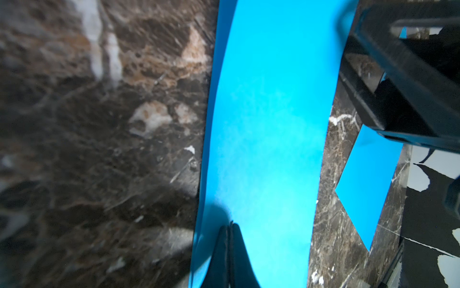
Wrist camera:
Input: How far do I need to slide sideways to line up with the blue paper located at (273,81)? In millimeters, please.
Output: Just about 28 mm right.
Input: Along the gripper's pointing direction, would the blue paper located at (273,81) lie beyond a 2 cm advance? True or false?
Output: True.
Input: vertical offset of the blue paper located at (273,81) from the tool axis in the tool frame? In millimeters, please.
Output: The gripper should go 74 mm up.
